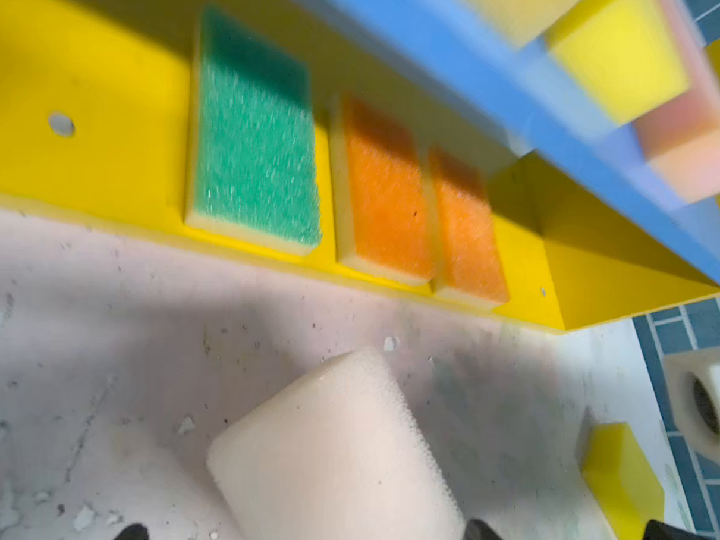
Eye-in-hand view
Q: A list of the two items meant to run from left to right was accidentally written right to left. Which item heads that mistaken list, the pink sponge at (695, 147) or the green sponge at (251, 192)?
A: The pink sponge.
Q: To tow the green sponge at (251, 192) farther from the small yellow sponge at (612, 43), which way should the robot drag it, left or right?
A: Left.
Q: A guess about which side of the orange sponge at (469, 266) the pink sponge at (695, 147) is on turned out incorrect. Which side was guessed, right or left?
A: Left.
Q: Scanning sideways across the image, starting from which edge, left or right, would the orange sponge at (469, 266) turn up later?
A: Left.
Q: With view-space z negative in front of the camera, would the green sponge at (251, 192) or the orange sponge at (469, 266) have a z of smaller magnitude? Answer the orange sponge at (469, 266) or the green sponge at (251, 192).
A: The green sponge.
